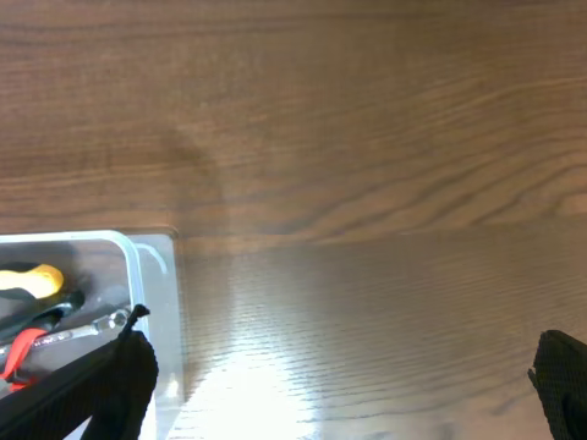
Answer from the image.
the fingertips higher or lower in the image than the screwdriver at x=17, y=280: lower
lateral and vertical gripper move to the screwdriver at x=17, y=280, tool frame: 0.263 m left and 0.107 m down
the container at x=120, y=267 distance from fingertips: 0.321 m
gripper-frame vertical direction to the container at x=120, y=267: down
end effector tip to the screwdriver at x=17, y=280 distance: 0.344 m
